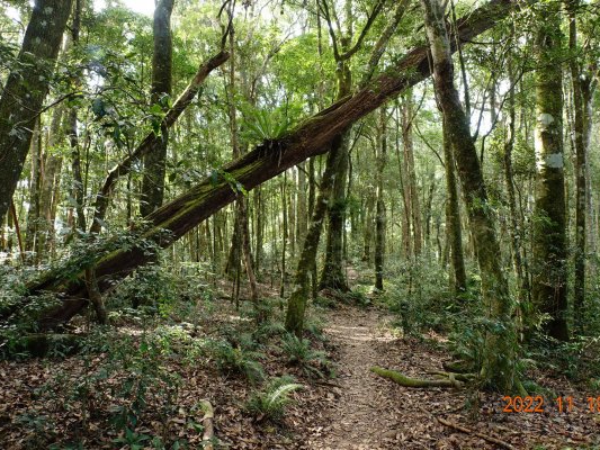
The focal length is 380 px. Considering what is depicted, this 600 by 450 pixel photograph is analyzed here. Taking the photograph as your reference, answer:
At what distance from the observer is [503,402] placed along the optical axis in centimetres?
519

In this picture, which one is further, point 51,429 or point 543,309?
point 543,309

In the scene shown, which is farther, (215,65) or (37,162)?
(37,162)

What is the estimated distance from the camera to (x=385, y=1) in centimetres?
962

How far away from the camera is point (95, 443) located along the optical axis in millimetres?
3777

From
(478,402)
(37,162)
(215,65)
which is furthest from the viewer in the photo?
(37,162)

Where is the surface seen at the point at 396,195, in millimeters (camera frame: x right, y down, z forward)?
(8465, -2600, 33219)

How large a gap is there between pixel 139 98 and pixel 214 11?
1243cm

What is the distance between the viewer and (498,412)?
4.99 meters

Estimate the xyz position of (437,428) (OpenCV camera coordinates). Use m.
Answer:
(1.76, 2.61, 4.87)

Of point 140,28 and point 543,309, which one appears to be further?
point 140,28

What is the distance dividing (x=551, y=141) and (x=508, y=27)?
2.45 m

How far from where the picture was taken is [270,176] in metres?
7.70

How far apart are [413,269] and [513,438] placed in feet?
21.4

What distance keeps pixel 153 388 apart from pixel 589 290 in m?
8.86

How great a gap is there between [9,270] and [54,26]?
10.9 ft

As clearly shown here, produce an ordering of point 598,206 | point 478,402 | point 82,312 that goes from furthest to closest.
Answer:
point 598,206, point 82,312, point 478,402

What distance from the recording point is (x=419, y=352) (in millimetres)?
8467

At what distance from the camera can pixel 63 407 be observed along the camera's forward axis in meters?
3.91

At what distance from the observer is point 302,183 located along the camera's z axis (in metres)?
18.3

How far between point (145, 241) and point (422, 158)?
2829 cm

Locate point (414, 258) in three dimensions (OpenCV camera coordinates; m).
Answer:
(3.61, 1.04, 11.93)

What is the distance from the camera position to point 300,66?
13507 mm
